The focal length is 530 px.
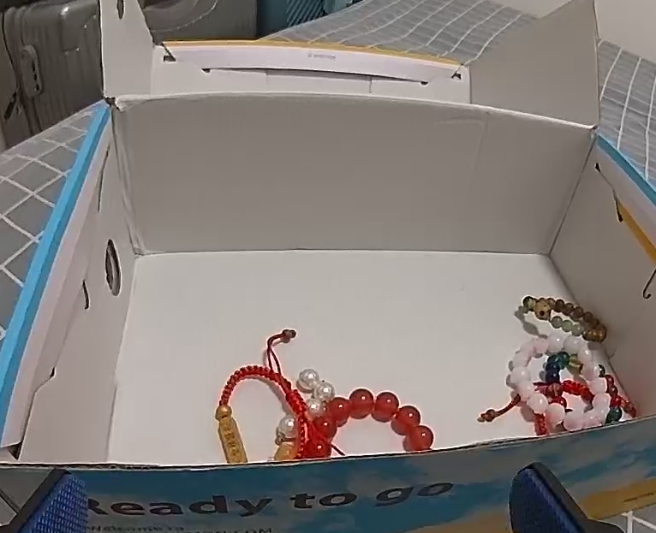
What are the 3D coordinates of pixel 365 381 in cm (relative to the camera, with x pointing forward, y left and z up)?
(29.7, -2.2, -6.5)

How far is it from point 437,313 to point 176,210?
186 millimetres

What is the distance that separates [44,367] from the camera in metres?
0.170

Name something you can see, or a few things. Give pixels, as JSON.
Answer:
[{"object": "red woven cord bracelet", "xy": [254, 382]}]

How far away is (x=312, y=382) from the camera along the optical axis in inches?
11.11

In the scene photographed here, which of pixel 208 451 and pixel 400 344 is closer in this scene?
pixel 208 451

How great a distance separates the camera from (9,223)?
0.369 m

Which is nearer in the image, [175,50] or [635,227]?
[635,227]

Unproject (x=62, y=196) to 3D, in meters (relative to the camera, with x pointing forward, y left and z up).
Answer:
(0.207, 0.114, 0.033)

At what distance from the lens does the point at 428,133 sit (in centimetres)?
33.3

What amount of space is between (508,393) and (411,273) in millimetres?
114

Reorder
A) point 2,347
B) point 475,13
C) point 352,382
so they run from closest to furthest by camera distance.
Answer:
point 2,347, point 352,382, point 475,13

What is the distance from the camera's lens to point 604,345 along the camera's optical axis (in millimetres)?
338

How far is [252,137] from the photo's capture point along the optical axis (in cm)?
31.6

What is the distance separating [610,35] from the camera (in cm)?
104.3

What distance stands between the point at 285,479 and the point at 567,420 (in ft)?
0.678

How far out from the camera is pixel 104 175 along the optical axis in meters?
0.271

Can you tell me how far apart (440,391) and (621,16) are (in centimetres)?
116.5
